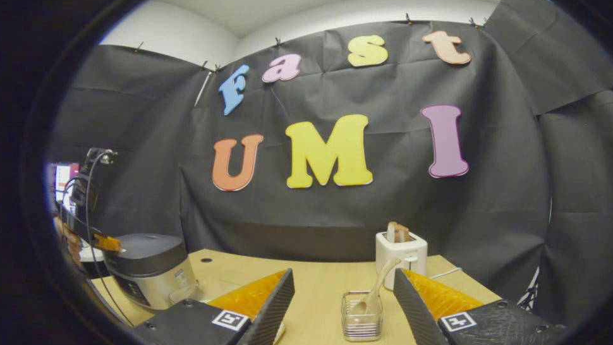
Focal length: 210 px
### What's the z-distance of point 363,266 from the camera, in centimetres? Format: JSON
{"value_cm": 68.3}

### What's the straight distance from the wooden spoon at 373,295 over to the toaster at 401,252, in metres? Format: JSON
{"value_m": 0.186}

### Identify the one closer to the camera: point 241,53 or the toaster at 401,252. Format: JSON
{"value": "toaster at 401,252"}

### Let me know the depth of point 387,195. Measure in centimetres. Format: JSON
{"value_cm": 70.0}

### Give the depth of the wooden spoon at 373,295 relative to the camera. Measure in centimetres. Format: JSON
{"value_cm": 30.6}

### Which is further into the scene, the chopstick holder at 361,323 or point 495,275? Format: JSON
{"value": "point 495,275"}

